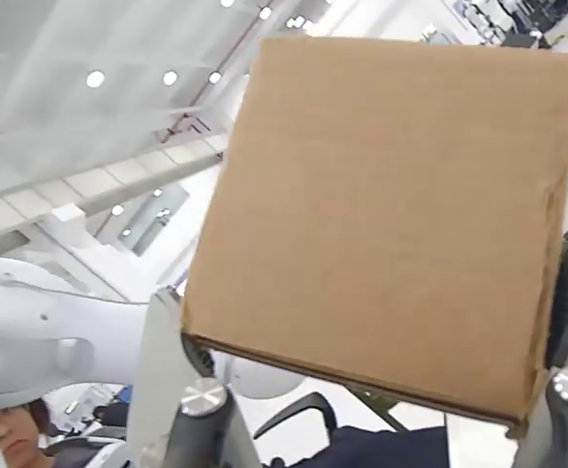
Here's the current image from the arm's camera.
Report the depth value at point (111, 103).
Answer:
Looks like 6.67 m.
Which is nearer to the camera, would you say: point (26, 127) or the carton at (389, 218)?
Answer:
The closer one is the carton at (389, 218).
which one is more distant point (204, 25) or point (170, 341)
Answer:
Point (204, 25) is deeper.
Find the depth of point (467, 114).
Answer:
I'd say 0.10 m.
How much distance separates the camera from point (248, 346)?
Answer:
The camera is 0.10 m from point (248, 346).
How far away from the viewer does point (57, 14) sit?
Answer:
I'd estimate 5.28 m.
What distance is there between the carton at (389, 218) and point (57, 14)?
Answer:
6.07 m or so.
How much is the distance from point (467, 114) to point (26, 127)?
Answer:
Around 6.60 m, point to point.
